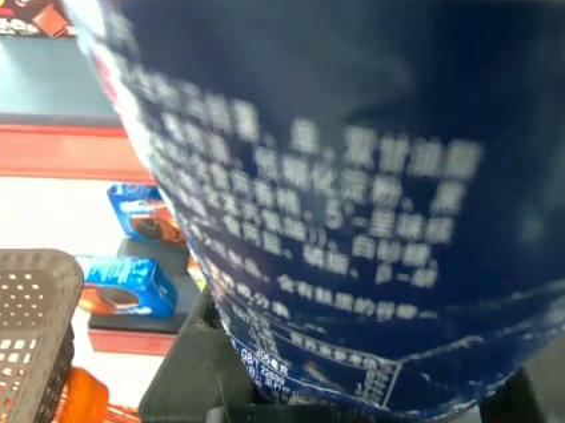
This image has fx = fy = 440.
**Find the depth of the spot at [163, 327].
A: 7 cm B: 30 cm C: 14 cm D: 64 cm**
D

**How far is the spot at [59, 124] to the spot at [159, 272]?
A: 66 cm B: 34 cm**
B

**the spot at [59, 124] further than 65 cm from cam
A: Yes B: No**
B

